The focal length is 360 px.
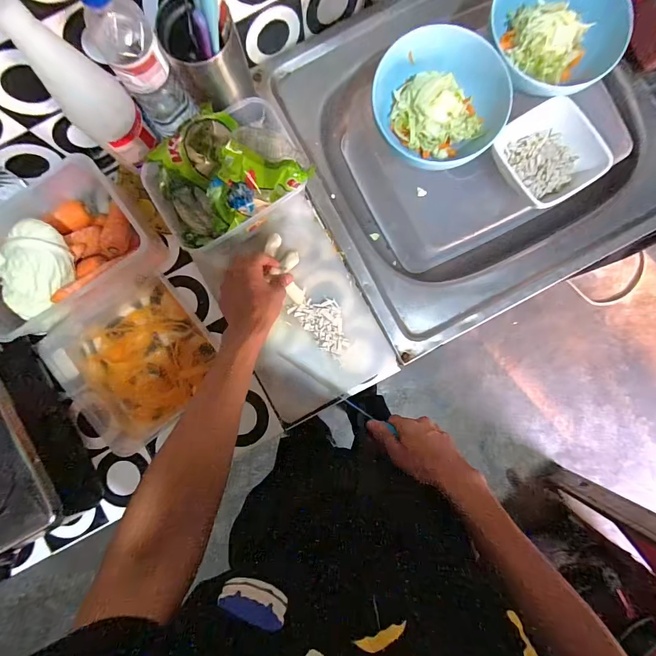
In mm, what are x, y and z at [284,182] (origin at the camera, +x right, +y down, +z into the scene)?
(-51, -173, 423)

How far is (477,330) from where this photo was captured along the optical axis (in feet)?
4.419

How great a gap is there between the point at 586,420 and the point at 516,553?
122.0 cm

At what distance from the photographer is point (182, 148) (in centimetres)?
43.1

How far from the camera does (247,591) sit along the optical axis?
0.281 metres

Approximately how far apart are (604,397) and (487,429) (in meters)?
0.448

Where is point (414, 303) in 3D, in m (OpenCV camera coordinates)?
(0.132, -0.037, 0.540)

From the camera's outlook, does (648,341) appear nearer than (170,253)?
No

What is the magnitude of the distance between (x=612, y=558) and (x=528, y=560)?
125.3cm

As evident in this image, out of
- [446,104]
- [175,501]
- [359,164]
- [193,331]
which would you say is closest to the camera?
[175,501]

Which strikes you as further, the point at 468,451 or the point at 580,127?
the point at 468,451

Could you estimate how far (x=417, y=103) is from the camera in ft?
1.482

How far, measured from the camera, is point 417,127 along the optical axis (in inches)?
18.30

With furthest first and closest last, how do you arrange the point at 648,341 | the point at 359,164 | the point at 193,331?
the point at 648,341, the point at 359,164, the point at 193,331

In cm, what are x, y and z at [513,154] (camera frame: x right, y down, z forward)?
(24.9, -23.3, 47.8)

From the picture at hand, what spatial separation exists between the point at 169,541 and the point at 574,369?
1470 mm

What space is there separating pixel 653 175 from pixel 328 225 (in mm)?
495

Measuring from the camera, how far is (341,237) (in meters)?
0.532

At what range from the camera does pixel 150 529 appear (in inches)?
10.83

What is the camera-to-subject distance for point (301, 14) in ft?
1.616

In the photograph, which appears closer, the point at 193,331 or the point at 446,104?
the point at 446,104

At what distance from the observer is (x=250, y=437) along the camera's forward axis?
1.770ft

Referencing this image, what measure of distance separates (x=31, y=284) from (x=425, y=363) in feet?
3.760
